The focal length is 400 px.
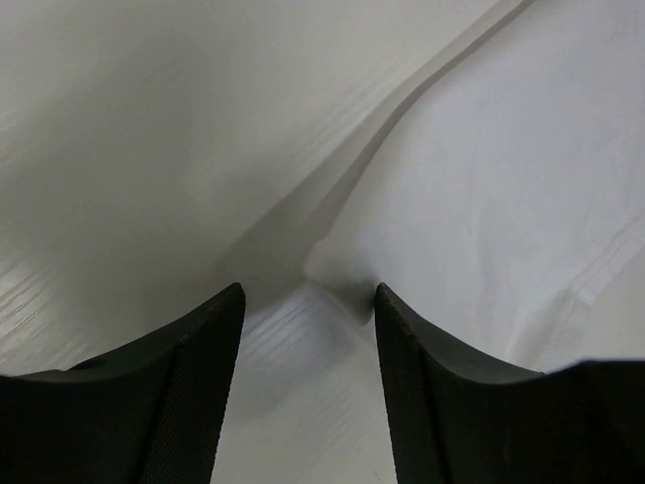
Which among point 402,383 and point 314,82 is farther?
point 314,82

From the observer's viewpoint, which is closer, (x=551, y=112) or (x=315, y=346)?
(x=315, y=346)

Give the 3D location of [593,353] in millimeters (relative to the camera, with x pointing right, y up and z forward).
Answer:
(185, -74, 268)

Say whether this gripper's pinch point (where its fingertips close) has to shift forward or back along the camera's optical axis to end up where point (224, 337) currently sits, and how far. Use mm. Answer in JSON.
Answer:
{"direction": "back", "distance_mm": 27}

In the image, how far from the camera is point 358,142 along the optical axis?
158mm

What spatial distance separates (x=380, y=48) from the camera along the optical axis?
0.153m

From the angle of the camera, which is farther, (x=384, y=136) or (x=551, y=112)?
(x=551, y=112)

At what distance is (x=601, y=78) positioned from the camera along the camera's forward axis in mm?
210

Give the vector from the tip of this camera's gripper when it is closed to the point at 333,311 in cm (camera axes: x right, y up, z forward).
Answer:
(1.1, -1.1, 2.1)

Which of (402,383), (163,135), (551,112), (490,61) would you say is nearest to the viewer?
(402,383)

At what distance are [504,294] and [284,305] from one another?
0.124 m

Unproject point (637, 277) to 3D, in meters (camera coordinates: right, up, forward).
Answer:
(0.220, -0.022, 0.273)

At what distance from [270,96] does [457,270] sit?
0.396ft

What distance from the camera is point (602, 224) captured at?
238 millimetres

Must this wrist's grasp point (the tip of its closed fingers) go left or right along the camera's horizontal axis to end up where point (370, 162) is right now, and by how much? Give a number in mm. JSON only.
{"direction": "right", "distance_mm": 26}

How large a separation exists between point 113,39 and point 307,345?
0.129 metres

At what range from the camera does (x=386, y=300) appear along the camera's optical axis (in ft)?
0.414

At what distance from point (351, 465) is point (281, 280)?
107 millimetres

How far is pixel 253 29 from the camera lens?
0.132 metres

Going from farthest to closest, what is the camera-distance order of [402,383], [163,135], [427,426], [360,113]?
[360,113] > [163,135] > [402,383] > [427,426]

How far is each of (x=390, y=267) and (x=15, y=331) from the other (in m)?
0.139

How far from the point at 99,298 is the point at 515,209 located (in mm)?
191

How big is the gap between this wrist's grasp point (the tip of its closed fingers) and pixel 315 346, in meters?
0.034

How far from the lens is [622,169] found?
23.6 centimetres

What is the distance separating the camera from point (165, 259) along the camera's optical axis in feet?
0.446

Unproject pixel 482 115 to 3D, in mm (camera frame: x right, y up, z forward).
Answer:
(73, 60, 180)

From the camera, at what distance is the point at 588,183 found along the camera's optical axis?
0.223 metres
